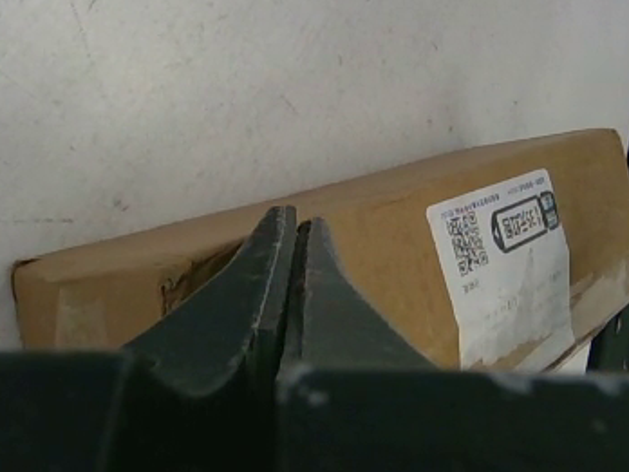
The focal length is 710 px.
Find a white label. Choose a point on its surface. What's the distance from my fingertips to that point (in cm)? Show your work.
Where the fingertips would meet: at (295, 231), depth ≈ 14.9 cm
White label: at (497, 236), depth ≈ 21.3 cm
Ahead = object depth - fingertip depth = 21.3 - 14.9 = 6.4 cm
Right of the fingertips ≈ 5.8 cm
Down from the fingertips ≈ 0.9 cm
Distance = √(ahead² + right² + down²) = √(6.4² + 5.8² + 0.9²) = 8.7 cm
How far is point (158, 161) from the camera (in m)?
0.218
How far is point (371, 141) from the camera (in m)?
0.296
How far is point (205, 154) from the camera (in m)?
0.232
